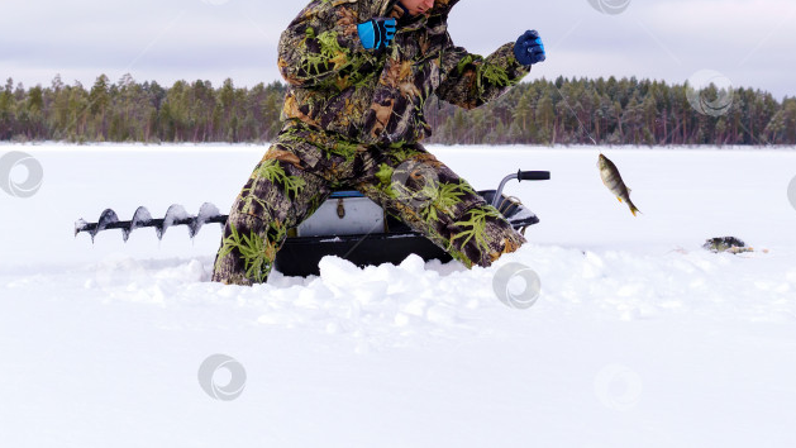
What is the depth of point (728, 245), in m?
5.63
